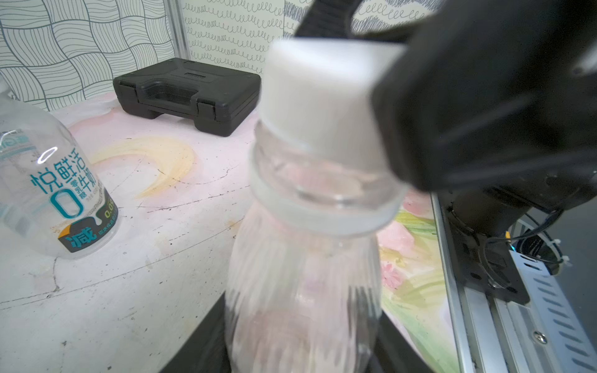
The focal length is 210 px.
Query: Estimate depth: the bottle located at 59,210. Roughly is fine.
Result: Around 18 centimeters.
Query: Must the end effector translate rightward to align with the bottle located at 59,210?
Result: No.
